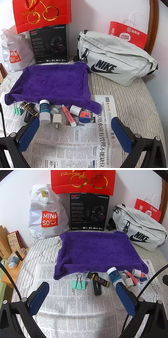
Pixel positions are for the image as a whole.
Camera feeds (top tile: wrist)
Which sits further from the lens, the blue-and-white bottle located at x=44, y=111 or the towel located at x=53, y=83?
the towel
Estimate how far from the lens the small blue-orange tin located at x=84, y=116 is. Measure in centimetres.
around 25 cm
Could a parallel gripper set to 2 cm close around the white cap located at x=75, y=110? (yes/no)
no
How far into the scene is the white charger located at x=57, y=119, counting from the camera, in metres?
around 0.23 m
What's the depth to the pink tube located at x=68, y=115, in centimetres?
around 26 cm
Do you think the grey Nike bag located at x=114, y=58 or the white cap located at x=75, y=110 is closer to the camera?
the white cap
